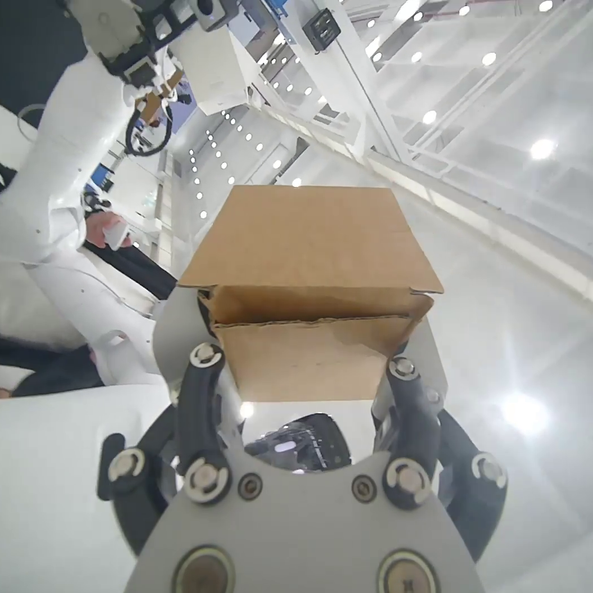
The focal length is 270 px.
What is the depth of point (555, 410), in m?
3.845
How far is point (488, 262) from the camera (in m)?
5.046
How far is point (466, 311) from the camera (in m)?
5.169
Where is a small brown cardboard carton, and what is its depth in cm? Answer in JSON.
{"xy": [312, 283], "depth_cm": 8.2}
